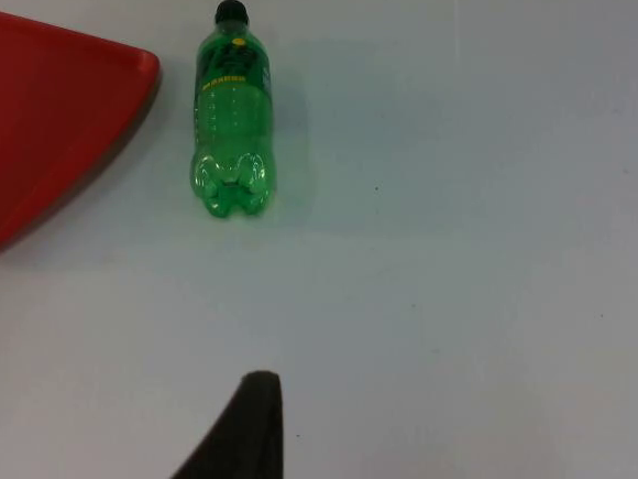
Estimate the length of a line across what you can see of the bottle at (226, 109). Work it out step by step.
True size ≈ 6.0 cm
Endpoints: (195, 109), (272, 109)
Size in the image = 272 - 195 = 77 px
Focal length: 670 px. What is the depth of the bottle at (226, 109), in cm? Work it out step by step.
Depth = focal length × true size / size in the image = 670 × 6.0 / 77 = 52.2 cm
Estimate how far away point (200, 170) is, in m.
0.483
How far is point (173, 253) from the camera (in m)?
0.492
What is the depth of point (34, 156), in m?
0.553
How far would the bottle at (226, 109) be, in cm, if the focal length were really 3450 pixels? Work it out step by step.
Depth = focal length × true size / size in the image = 3450 × 6.0 / 77 = 268.8 cm
